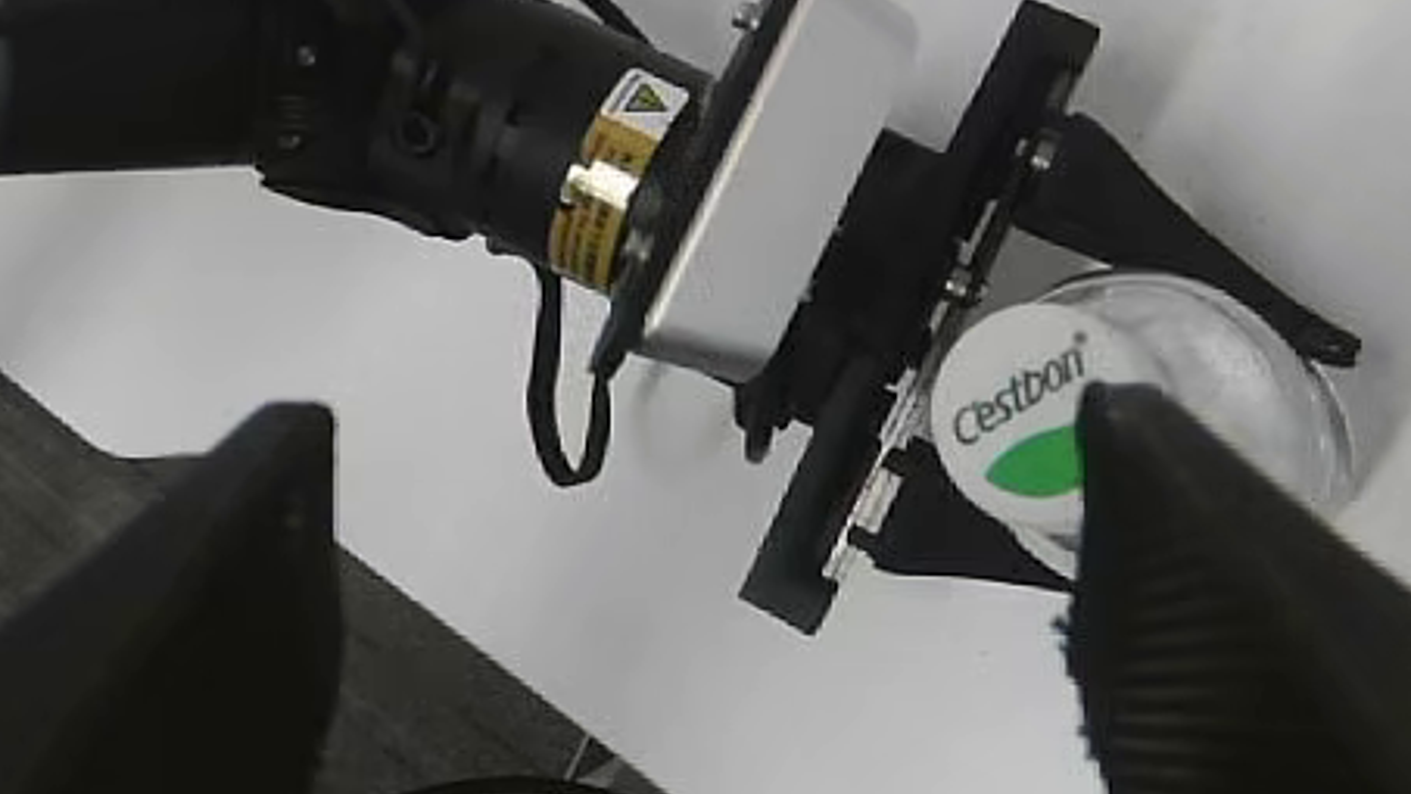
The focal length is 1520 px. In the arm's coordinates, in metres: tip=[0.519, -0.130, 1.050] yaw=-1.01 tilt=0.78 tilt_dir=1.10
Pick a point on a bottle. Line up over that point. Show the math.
Bottle: pixel (1244, 393)
Where the gripper would land: (1035, 521)
Gap right in the picture ≈ 0.023 m
Gap up in the picture ≈ 0.021 m
Picture right, in the arm's axes = (cos(yaw), sin(yaw)) = (cos(-1.01), sin(-1.01)) = (0.532, -0.847)
Picture up, in the arm's axes = (-sin(yaw), cos(yaw)) = (0.847, 0.532)
Move = gap right · picture right + gap up · picture up = 0.023 · (0.532, -0.847) + 0.021 · (0.847, 0.532) = (0.030, -0.008) m
Target = tip + move = (0.519, -0.130) + (0.030, -0.008) = (0.549, -0.138) m
Distance to move = √(0.030² + (-0.008)²) = 0.031 m
Lined up before moving (within 0.02 m)? 0.031 ≥ 0.02, so no
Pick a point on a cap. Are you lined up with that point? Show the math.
Cap: pixel (1032, 421)
Where the gripper would land: (1035, 521)
Gap right in the picture ≈ 0.000 m
Gap up in the picture ≈ 0.014 m
Picture right, in the arm's axes = (cos(yaw), sin(yaw)) = (cos(-1.01), sin(-1.01)) = (0.532, -0.847)
Picture up, in the arm's axes = (-sin(yaw), cos(yaw)) = (0.847, 0.532)
Move = gap right · picture right + gap up · picture up = 0.000 · (0.532, -0.847) + 0.014 · (0.847, 0.532) = (0.012, 0.007) m
Target = tip + move = (0.519, -0.130) + (0.012, 0.007) = (0.531, -0.123) m
Distance to move = √(0.012² + 0.007²) = 0.014 m
Lined up (within 0.02 m)? 0.014 < 0.02, so yes
